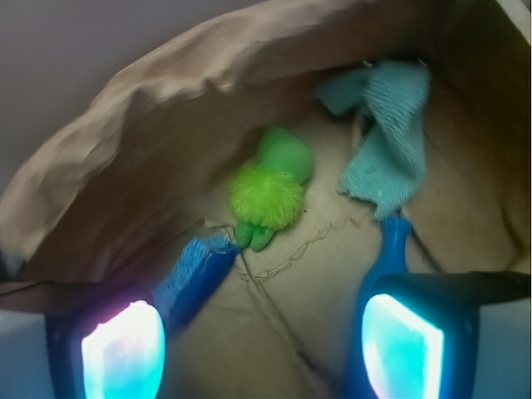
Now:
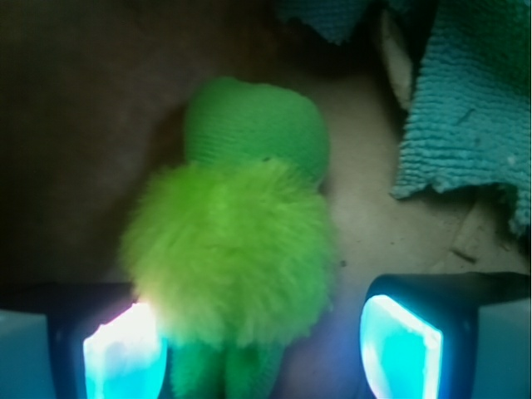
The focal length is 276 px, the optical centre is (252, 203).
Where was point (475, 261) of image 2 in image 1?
[358, 227]
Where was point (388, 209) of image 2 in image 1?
[332, 195]
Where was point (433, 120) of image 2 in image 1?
[357, 168]
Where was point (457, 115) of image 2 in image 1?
[367, 169]
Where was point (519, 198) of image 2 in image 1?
[378, 208]
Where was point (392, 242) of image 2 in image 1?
[328, 209]
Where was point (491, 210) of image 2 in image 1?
[373, 208]
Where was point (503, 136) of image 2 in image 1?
[380, 184]
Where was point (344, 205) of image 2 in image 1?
[314, 188]
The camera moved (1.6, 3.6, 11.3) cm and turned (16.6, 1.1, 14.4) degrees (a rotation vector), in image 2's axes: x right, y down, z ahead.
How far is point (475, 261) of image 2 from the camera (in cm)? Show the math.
Same point in image 1: (358, 227)
Lens distortion: too large to triangulate
Estimated depth ≈ 7.3 cm
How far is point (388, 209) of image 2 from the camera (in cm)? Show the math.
Same point in image 1: (332, 195)
Lens distortion: small
With the camera's turn undone = (332, 195) rotated by (-16.6, -1.1, -14.4) degrees = (334, 256)
Disparity in x = 334 − 388 = -54 px
Pixels from centre = 334 − 252 = 82 px
Depth = (focal length × move right − pixels from centre × move ahead) / disparity = (276 × 1.6 − 82 × 11.3) / (-54) = (441.6 − 926.6) / (-54) = -485 / (-54) = 9.0 cm
